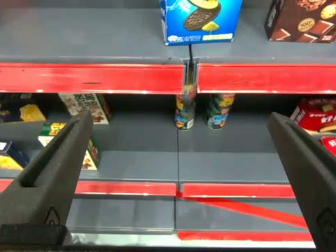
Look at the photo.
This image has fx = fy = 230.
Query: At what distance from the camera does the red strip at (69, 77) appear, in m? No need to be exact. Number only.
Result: 0.32
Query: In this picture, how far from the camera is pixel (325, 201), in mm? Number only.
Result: 82
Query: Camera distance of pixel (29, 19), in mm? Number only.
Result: 371
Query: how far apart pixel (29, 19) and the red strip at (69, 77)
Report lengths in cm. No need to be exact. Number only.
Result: 15
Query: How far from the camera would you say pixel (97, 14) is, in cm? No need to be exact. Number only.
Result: 38
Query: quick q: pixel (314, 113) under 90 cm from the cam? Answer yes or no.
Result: Yes
